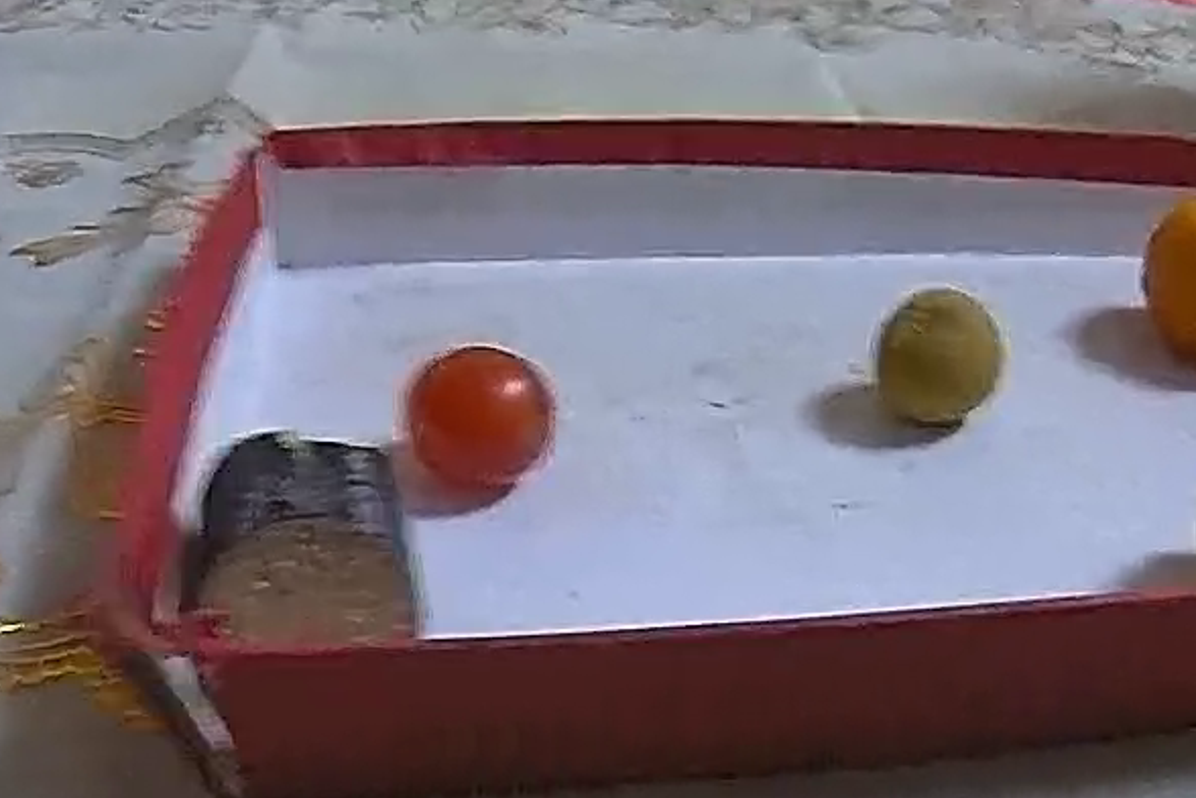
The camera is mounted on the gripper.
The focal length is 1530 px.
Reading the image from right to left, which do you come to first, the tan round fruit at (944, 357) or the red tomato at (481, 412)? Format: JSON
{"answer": "the tan round fruit"}
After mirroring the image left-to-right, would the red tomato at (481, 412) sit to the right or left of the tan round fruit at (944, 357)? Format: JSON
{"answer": "right"}
